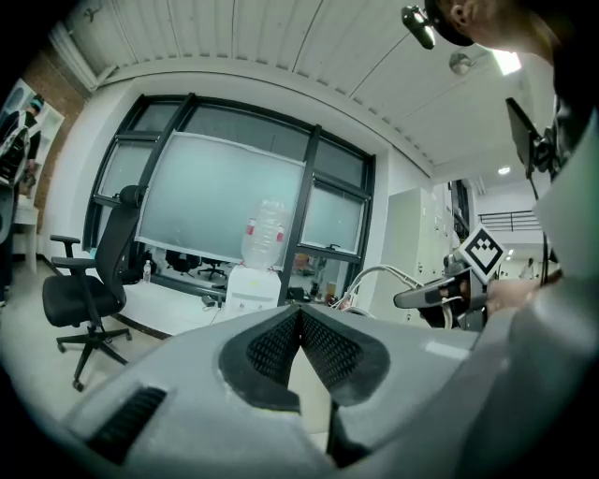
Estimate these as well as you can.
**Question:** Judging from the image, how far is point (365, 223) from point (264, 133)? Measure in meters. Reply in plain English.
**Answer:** Between point (365, 223) and point (264, 133), the distance is 1.696 meters.

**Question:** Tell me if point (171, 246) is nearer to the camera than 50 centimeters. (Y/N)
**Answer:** N

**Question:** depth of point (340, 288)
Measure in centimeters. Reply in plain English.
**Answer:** The depth of point (340, 288) is 188.6 centimeters.

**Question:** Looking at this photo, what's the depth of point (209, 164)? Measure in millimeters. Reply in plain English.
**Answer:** The camera sees point (209, 164) at a depth of 1241 millimeters.

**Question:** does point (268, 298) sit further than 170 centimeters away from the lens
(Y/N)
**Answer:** N

